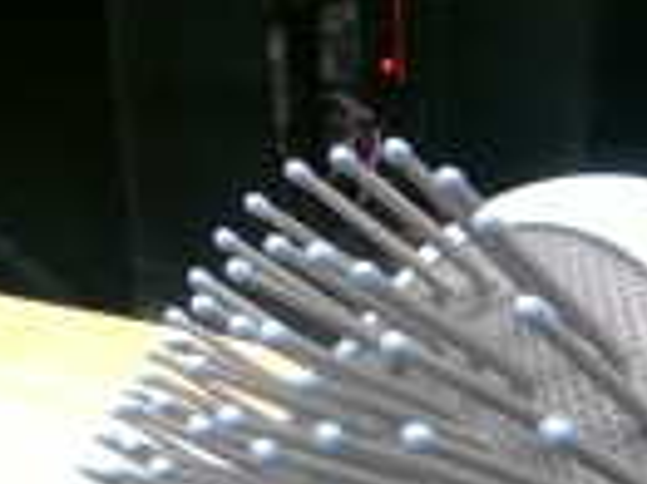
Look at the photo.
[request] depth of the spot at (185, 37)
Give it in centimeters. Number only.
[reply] 146.1
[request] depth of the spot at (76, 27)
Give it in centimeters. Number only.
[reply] 135.5
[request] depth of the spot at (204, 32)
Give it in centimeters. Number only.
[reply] 148.9
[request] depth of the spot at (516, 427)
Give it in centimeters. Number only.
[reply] 9.1
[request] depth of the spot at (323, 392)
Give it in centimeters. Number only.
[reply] 10.3
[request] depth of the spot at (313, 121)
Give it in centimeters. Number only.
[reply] 188.2
